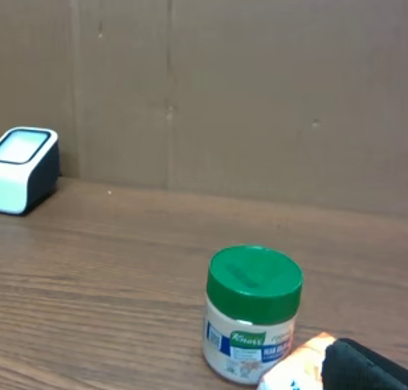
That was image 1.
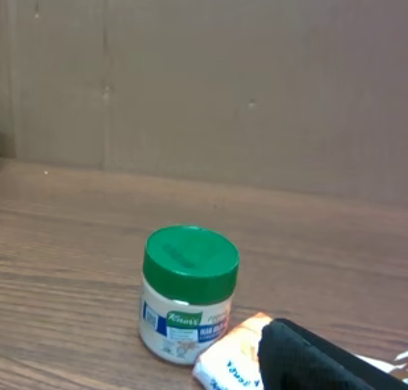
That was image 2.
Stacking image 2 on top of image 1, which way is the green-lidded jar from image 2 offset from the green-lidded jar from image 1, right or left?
Left.
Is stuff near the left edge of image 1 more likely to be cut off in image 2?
Yes.
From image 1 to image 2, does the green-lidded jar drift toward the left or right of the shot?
Left.
